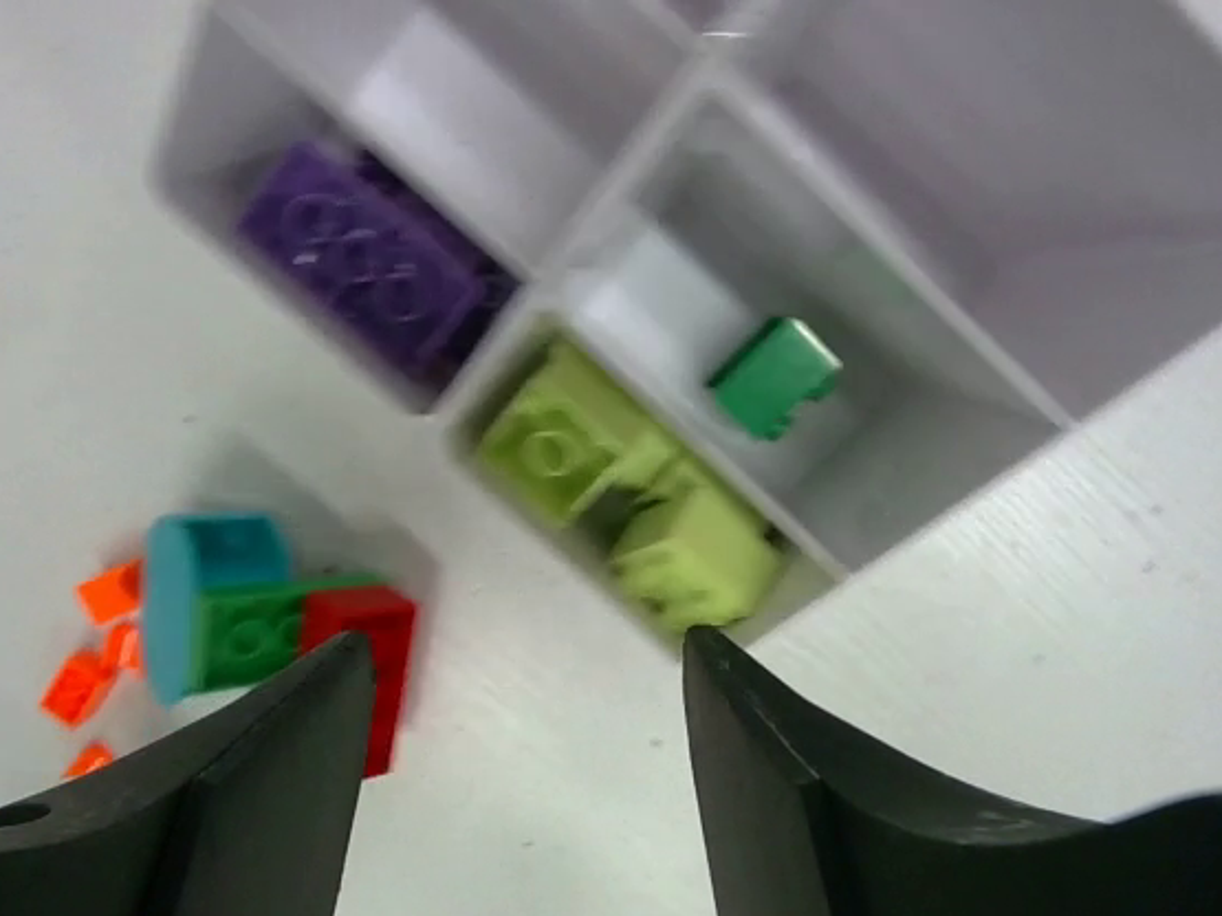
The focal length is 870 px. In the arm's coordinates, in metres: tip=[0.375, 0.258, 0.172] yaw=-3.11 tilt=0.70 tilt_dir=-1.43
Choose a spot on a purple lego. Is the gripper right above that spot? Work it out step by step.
Purple lego: at (364, 254)
Going straight down, the gripper lands at: (565, 555)
Gap right in the image ≈ -0.056 m
Gap up in the image ≈ 0.079 m
Image right, in the arm's axes = (cos(yaw), sin(yaw)) = (cos(-3.11), sin(-3.11)) = (-1.000, -0.032)
Image up, in the arm's axes = (-sin(yaw), cos(yaw)) = (0.032, -1.000)
Move = gap right × image right + gap up × image up = -0.056 × (-1.000, -0.032) + 0.079 × (0.032, -1.000) = (0.059, -0.077) m
Goal = tip + move = (0.375, 0.258) + (0.059, -0.077) = (0.434, 0.181) m
Length of the move = √(0.059² + (-0.077)²) = 0.097 m
Lined up (within 0.02 m)? 0.097 ≥ 0.02, so no
